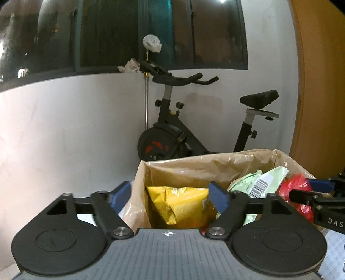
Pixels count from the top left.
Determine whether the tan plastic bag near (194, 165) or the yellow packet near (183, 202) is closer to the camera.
The nearer one is the yellow packet.
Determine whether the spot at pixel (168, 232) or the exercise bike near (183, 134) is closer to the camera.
The nearer one is the spot at pixel (168, 232).
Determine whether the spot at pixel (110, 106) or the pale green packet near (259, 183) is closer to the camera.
The nearer one is the pale green packet near (259, 183).
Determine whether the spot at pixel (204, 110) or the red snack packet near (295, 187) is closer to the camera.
The nearer one is the red snack packet near (295, 187).
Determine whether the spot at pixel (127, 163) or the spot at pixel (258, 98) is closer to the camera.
The nearer one is the spot at pixel (258, 98).
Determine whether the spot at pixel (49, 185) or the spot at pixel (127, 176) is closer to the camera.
The nearer one is the spot at pixel (49, 185).
